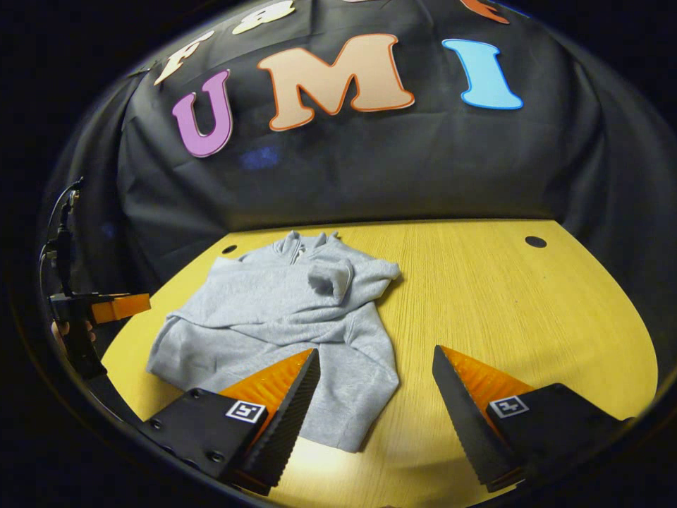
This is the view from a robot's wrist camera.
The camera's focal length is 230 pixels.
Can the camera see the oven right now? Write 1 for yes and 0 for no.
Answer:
0
how far away is the wooden table at pixel (487, 296) from point (328, 204)
Answer in a sentence. If something is missing from the image, reply 'not visible'.
Answer:
I'd say 47.9 centimetres.
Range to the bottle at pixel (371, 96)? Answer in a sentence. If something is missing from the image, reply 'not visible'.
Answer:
not visible
